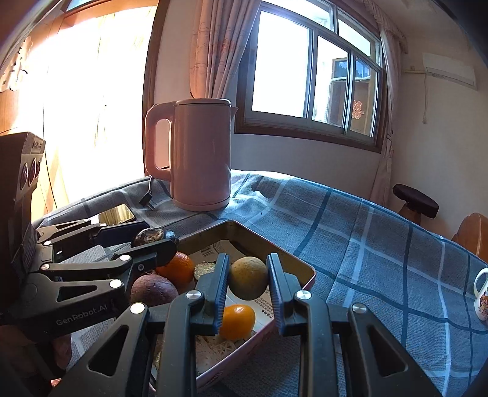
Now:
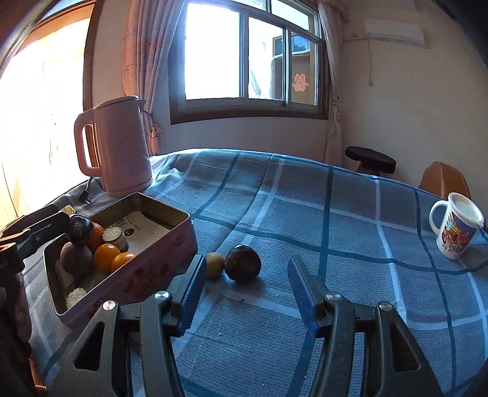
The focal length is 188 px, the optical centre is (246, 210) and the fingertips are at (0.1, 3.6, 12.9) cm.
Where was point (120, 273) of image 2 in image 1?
[251, 342]
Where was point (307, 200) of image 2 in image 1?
[390, 255]
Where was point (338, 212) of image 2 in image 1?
[413, 270]
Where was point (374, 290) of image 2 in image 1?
[434, 345]
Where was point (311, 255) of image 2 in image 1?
[397, 313]
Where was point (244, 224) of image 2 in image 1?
[344, 276]
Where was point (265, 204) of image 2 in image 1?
[359, 255]
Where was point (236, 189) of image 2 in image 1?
[329, 233]
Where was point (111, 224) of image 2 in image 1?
[195, 251]
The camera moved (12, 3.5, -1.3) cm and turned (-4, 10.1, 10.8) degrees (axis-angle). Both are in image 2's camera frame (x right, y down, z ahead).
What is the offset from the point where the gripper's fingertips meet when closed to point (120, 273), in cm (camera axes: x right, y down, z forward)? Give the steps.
Same point in image 1: (251, 342)
Lens distortion: too large to triangulate
Depth by eye ~ 14.2 cm
Right of the camera ~ -11.9 cm
Down from the camera ~ 6.0 cm
From the fingertips = (right, down, depth) - fingertips = (-11.9, 6.0, 14.2) - (0.1, 3.6, 12.9) = (-12.0, 2.4, 1.3) cm
Would closing now pinch that exact spot? no
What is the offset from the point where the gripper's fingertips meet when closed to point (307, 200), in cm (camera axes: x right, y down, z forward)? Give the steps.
Same point in image 1: (390, 255)
Lens distortion: too large to triangulate
Depth by eye ~ 33.1 cm
Right of the camera ~ 11.2 cm
Down from the camera ~ -1.8 cm
From the fingertips = (right, down, depth) - fingertips = (11.2, -1.8, 33.1) - (0.1, 3.6, 12.9) = (11.1, -5.4, 20.2) cm
Would closing now pinch that exact spot? no
